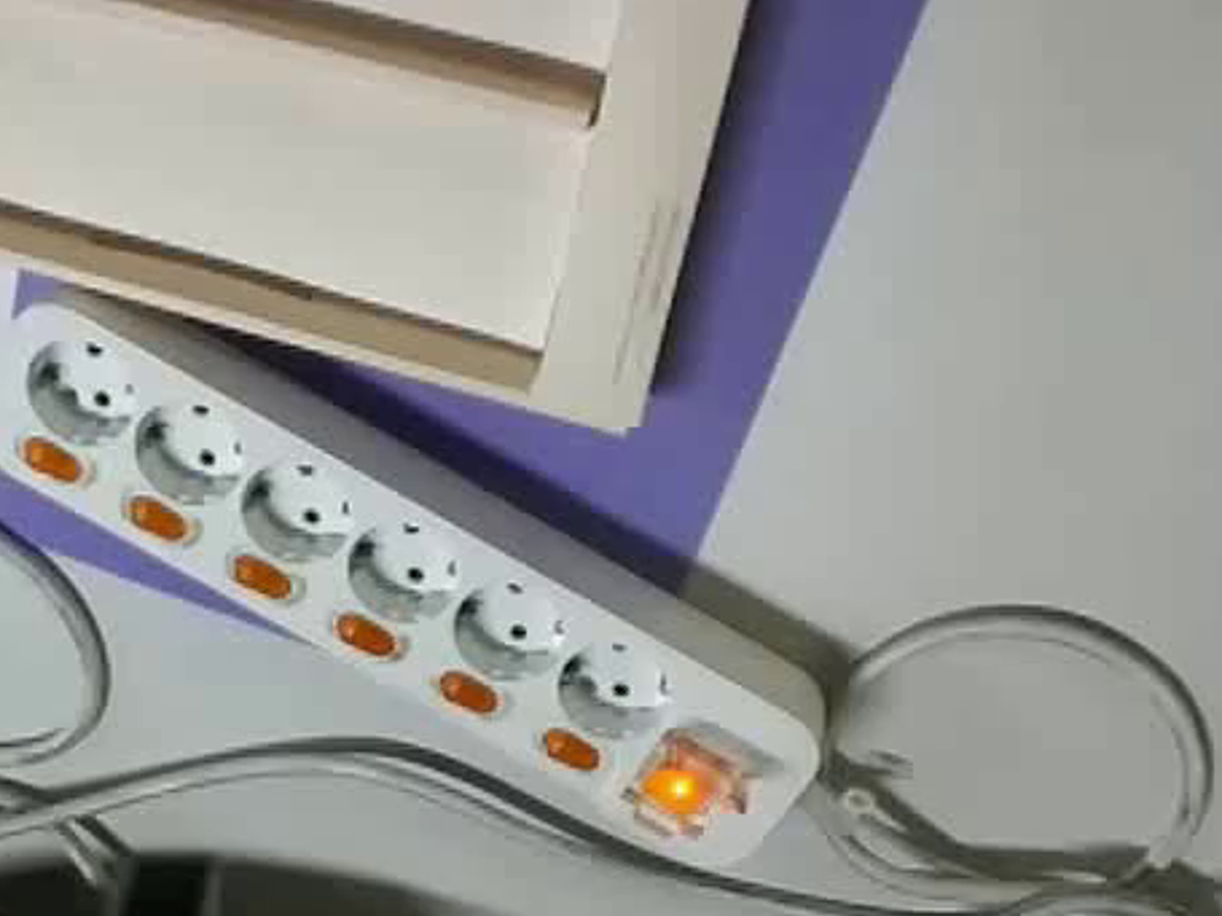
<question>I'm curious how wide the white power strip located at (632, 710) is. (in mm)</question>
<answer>81 millimetres</answer>
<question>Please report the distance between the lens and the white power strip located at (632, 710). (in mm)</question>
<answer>701 millimetres</answer>
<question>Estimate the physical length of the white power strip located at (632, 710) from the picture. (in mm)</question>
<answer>313 millimetres</answer>
